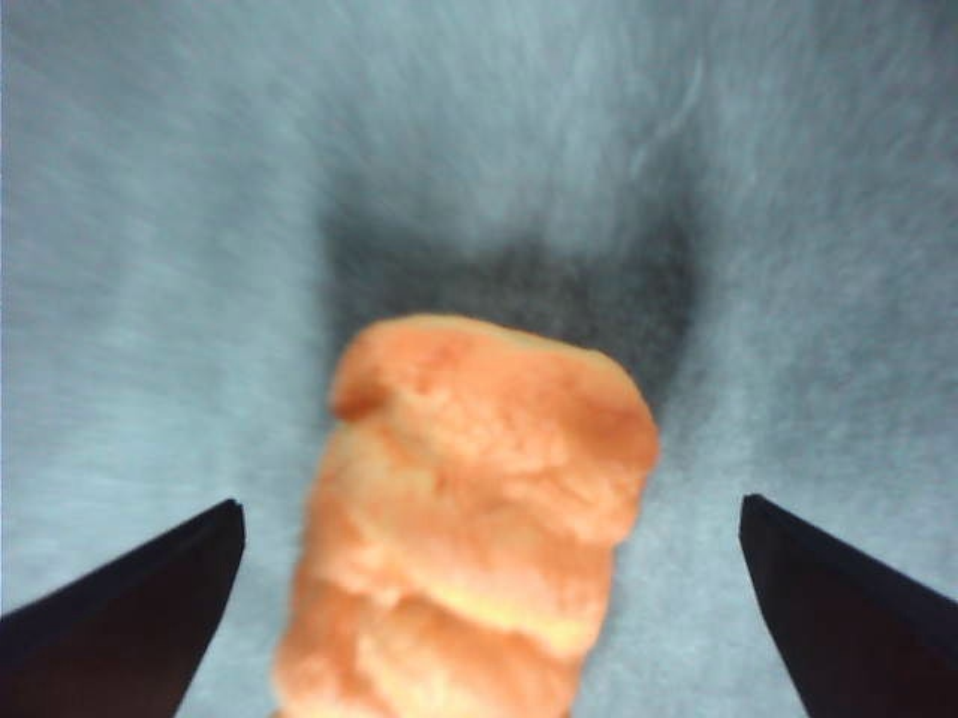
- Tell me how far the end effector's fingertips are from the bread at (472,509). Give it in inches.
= 0.7
